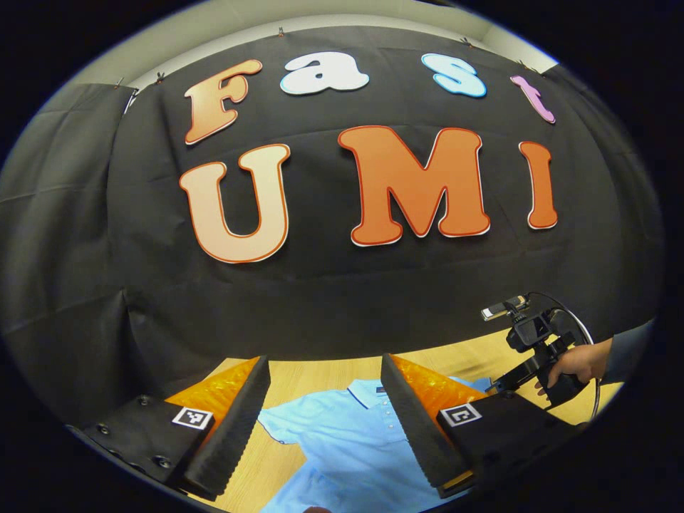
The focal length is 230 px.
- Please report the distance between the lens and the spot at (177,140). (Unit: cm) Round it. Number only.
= 50
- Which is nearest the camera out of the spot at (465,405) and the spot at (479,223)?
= spot at (465,405)
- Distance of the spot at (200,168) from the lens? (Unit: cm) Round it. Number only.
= 51
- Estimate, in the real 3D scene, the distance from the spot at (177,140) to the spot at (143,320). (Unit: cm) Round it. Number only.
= 69
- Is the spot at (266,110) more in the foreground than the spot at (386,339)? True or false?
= True.
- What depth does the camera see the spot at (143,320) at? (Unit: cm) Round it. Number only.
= 51
